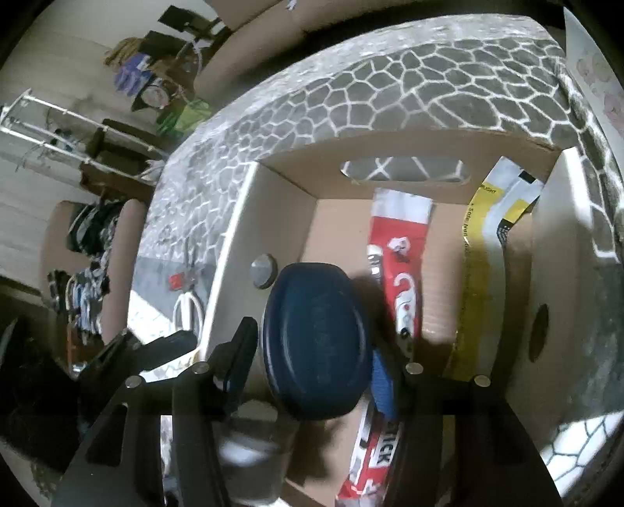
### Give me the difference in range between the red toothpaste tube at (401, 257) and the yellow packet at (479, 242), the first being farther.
It's 26 millimeters deeper.

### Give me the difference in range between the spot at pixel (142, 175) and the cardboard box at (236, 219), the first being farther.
It's 956 millimeters deeper.

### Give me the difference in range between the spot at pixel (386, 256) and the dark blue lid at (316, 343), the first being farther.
It's 34 millimeters deeper.

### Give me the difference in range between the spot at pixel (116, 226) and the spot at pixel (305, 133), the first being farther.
It's 649 millimeters deeper.

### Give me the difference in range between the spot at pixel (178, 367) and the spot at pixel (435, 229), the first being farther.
It's 152 millimeters deeper.

